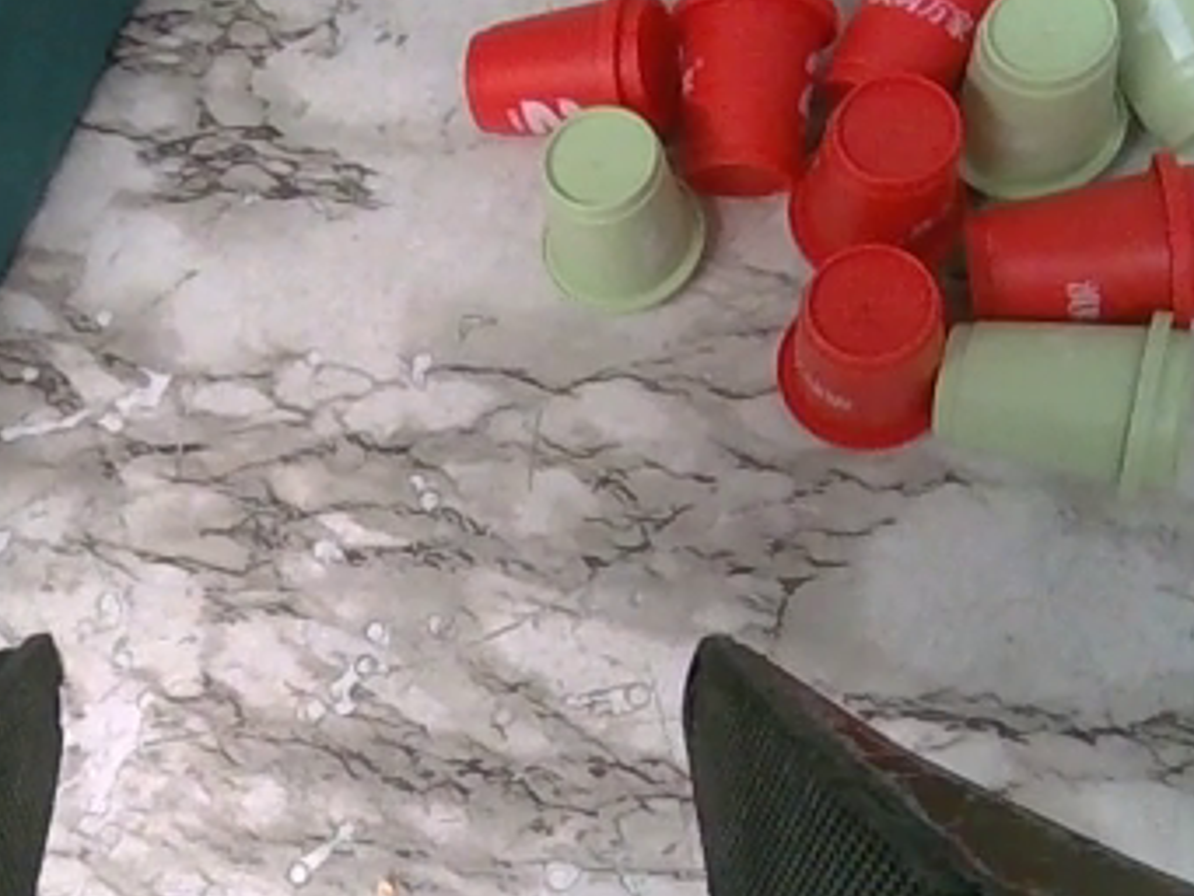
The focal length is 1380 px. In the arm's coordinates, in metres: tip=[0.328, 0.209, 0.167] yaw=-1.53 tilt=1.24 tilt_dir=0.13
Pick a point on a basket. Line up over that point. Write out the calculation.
Basket: pixel (19, 131)
Where the gripper would land: (566, 848)
Offset right in the image ≈ -0.120 m
Offset up in the image ≈ 0.172 m
Image right, in the arm's axes = (cos(yaw), sin(yaw)) = (cos(-1.53), sin(-1.53)) = (0.041, -0.999)
Image up, in the arm's axes = (-sin(yaw), cos(yaw)) = (0.999, 0.041)
Move = offset right × image right + offset up × image up = -0.120 × (0.041, -0.999) + 0.172 × (0.999, 0.041) = (0.167, 0.127) m
Goal = tip + move = (0.328, 0.209) + (0.167, 0.127) = (0.495, 0.336) m
Distance to move = √(0.167² + 0.127²) = 0.210 m
Lined up before moving (within 0.02 m)? 0.210 ≥ 0.02, so no
